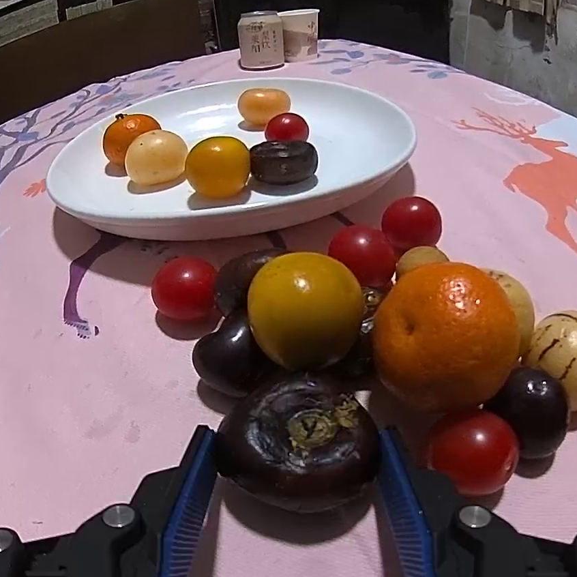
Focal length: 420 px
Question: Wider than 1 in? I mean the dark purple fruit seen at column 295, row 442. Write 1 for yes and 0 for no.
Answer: 1

